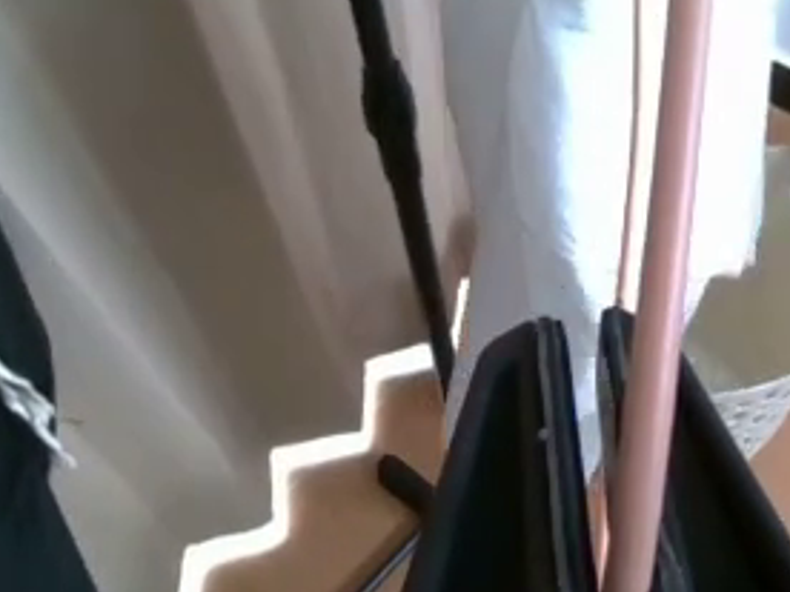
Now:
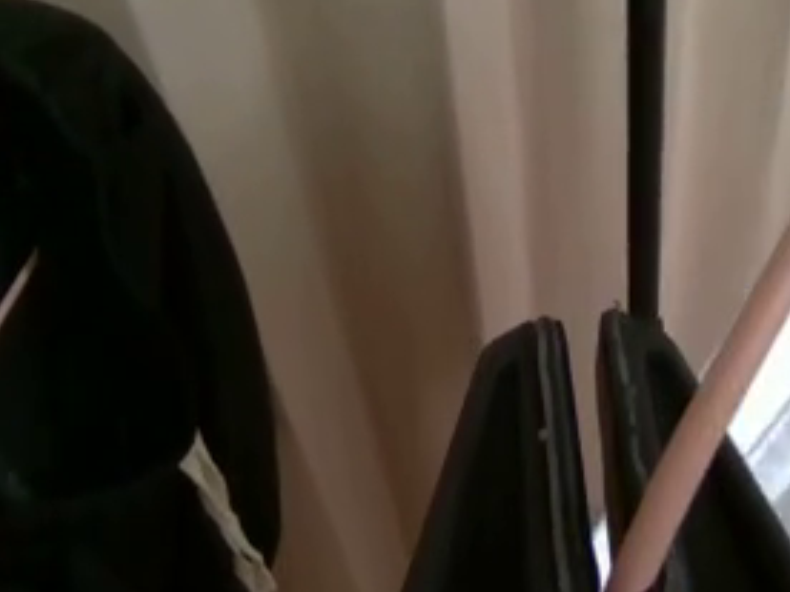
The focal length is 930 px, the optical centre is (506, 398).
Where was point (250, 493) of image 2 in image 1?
[0, 319]
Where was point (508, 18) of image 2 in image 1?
out of view
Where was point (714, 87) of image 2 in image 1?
out of view
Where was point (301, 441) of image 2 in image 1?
[58, 266]
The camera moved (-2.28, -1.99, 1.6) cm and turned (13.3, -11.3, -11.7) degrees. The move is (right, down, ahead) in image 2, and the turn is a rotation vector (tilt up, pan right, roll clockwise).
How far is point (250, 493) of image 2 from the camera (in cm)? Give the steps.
Match in image 1: (0, 319)
Lens distortion: small
Without the rotation = (0, 319) rotated by (-13.3, 11.3, 11.7) degrees = (221, 457)
Disparity in y = 457 − 493 = -36 px
Pixels from centre = 457 − 398 = 59 px
Depth = (focal length × move down − pixels from centre × move ahead) ÷ disparity = (930 × (-1.99) − 59 × 1.6) ÷ (-36) = (-1850.7 − 94.4) ÷ (-36) = -1945.1 ÷ (-36) = 54.0 cm
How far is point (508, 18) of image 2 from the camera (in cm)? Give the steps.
Match in image 1: out of view, so can't triangulate
Depth ≈ 68.5 cm
